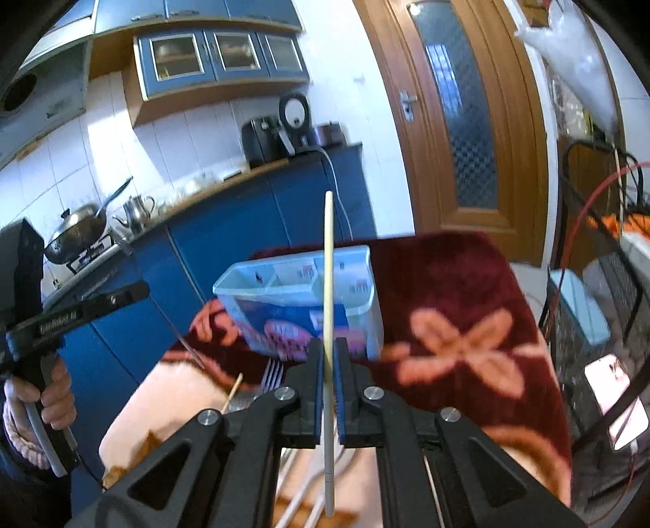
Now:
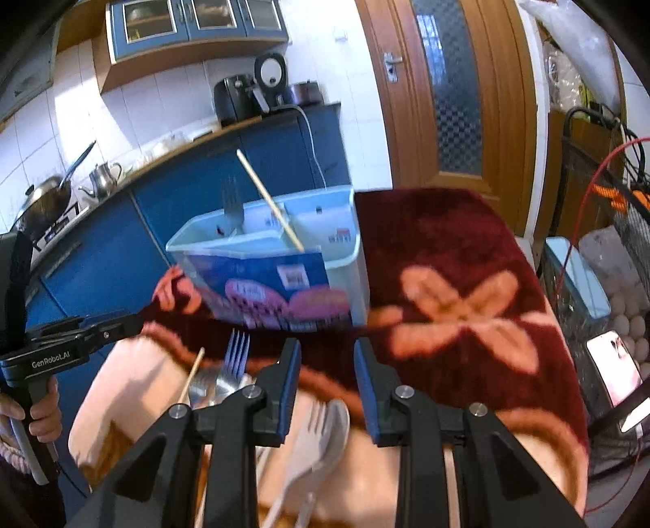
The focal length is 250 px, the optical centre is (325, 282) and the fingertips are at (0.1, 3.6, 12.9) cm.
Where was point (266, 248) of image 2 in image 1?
[300, 297]
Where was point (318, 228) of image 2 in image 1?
[341, 280]
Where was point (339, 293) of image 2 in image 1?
[357, 333]
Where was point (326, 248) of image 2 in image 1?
[347, 297]
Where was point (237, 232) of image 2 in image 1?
[274, 280]
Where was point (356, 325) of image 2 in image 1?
[370, 359]
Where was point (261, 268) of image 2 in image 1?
[296, 312]
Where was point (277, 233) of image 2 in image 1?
[309, 285]
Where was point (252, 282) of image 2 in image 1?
[287, 323]
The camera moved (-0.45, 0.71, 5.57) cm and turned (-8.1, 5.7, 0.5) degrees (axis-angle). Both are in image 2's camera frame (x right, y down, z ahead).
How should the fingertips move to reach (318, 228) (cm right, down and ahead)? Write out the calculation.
Match in image 1: (341, 280)
Lens distortion: too large to triangulate
Estimated depth ≈ 23.2 cm
Right of the camera = (x - centre x) * depth / focal length = (318 - 325) * 23.2 / 250 = -0.6 cm
Down from the camera = (y - centre y) * depth / focal length = (228 - 282) * 23.2 / 250 = -5.0 cm
From the fingertips = (right, down, depth) - fingertips = (-0.6, -5.0, 23.2) - (0.1, 3.6, 12.9) = (-0.7, -8.6, 10.3) cm
Between the fingers? no
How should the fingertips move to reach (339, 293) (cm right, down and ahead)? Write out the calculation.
Match in image 1: (357, 333)
Lens distortion: small
Corrected for the turn = (357, 333) rotated by (8.1, -5.7, -0.5) degrees = (332, 297)
Disparity in x = 332 - 339 = -7 px, too small to triangulate
Estimated depth ≈ 20.0 cm
Right of the camera = (x - centre x) * depth / focal length = (339 - 325) * 20.0 / 250 = 1.1 cm
Down from the camera = (y - centre y) * depth / focal length = (293 - 282) * 20.0 / 250 = 0.9 cm
From the fingertips = (right, down, depth) - fingertips = (1.1, 0.9, 20.0) - (0.1, 3.6, 12.9) = (1.0, -2.7, 7.1) cm
Between the fingers? no
